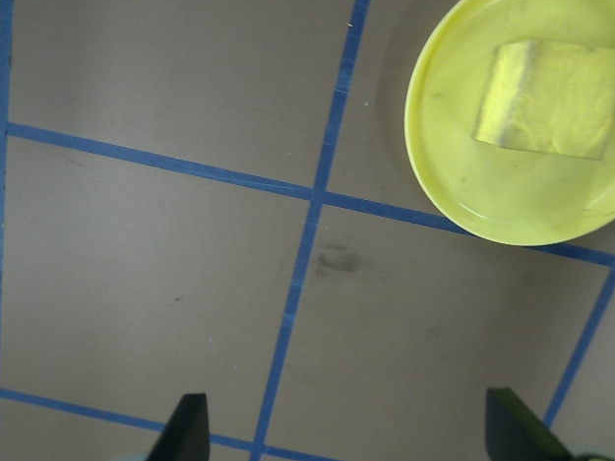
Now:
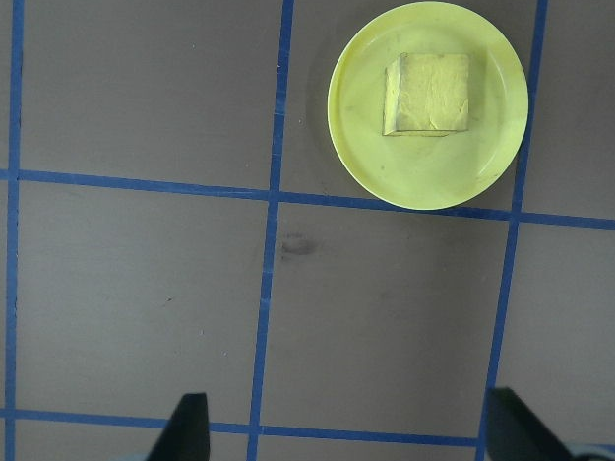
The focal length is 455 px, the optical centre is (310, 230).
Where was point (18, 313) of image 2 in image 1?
[3, 289]
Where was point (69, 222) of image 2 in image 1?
[65, 193]
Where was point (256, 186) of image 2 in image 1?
[297, 181]
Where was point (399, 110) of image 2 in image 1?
[512, 120]
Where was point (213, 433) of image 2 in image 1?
[212, 445]
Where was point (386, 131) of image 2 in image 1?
[480, 136]
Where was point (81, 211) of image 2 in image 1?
[79, 182]
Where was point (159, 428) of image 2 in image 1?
[155, 430]
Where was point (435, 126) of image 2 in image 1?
[557, 149]
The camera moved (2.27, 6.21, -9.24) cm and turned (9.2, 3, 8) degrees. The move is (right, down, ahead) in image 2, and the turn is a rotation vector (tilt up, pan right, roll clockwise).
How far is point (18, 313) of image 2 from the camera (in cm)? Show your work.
Match in image 1: (3, 289)
Lens distortion: small
Corrected for the turn = (3, 289) rotated by (-9.2, -3, -8) degrees = (-30, 417)
Shift in y = 417 - 313 = 104 px
Pixels from centre = 417 - 230 = 187 px
Depth = (focal length * move down - pixels from centre * move ahead) / shift = (455 * 6.21 - 187 * (-9.24)) / 104 = (2825.55 - (-1727.88)) / 104 = 4553.43 / 104 = 43.8 cm
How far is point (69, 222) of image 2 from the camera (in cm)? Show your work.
Match in image 1: (65, 193)
Lens distortion: small
Corrected for the turn = (65, 193) rotated by (-9.2, -3, -8) degrees = (34, 303)
Shift in y = 303 - 222 = 81 px
Pixels from centre = 303 - 230 = 73 px
Depth = (focal length * move down - pixels from centre * move ahead) / shift = (455 * 6.21 - 73 * (-9.24)) / 81 = (2825.55 - (-674.52)) / 81 = 3500.07 / 81 = 43.2 cm
